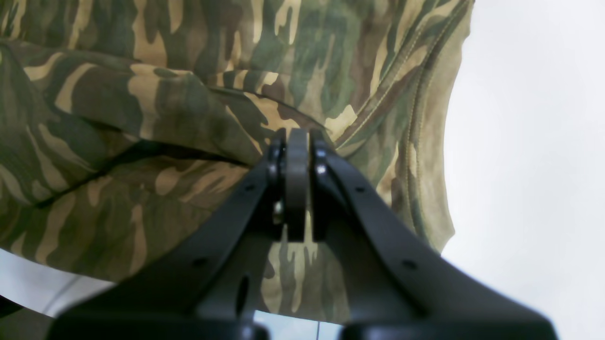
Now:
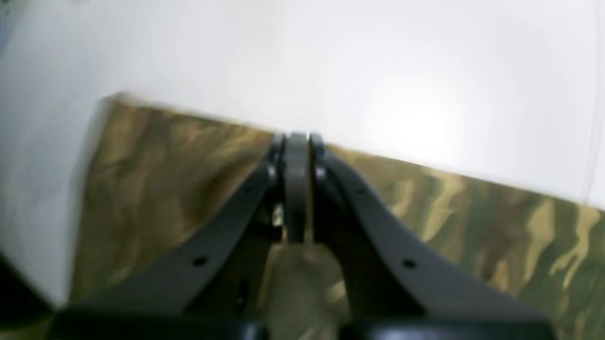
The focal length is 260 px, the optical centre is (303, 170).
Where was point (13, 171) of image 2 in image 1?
out of view
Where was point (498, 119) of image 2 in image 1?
out of view
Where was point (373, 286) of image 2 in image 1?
on the gripper
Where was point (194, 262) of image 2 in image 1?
on the gripper
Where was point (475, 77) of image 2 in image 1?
out of view
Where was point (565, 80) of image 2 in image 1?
out of view
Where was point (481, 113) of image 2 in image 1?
out of view
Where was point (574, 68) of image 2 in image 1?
out of view
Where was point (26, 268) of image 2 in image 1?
out of view
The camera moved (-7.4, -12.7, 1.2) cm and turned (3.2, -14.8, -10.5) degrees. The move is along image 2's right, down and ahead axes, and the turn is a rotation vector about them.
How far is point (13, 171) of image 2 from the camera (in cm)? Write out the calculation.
In image 1: out of view, so can't triangulate
Depth ≈ 31.2 cm
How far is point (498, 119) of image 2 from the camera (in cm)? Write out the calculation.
In image 1: out of view, so can't triangulate
Depth ≈ 17.0 cm
